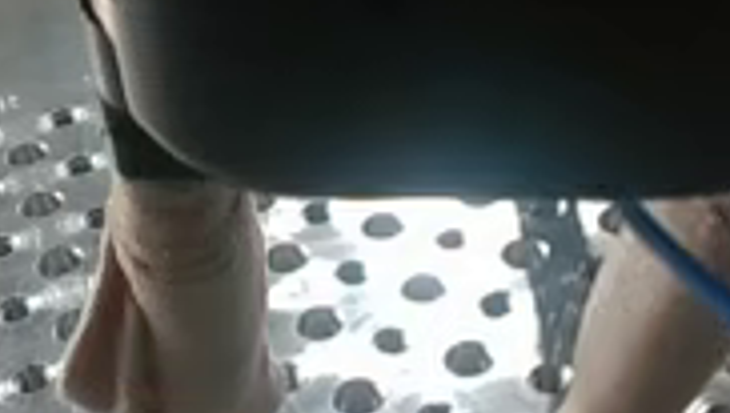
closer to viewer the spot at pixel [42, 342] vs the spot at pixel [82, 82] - the spot at pixel [42, 342]
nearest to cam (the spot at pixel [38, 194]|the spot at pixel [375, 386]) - the spot at pixel [375, 386]
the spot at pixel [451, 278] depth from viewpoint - 220 millimetres
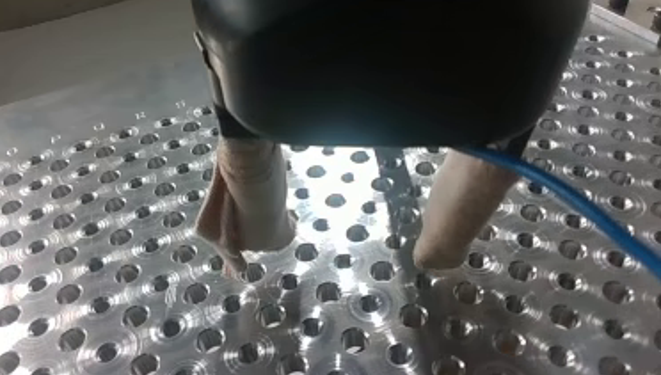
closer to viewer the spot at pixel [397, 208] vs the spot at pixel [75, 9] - the spot at pixel [397, 208]
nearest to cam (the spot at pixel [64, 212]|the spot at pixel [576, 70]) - the spot at pixel [64, 212]
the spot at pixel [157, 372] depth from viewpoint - 160 millimetres
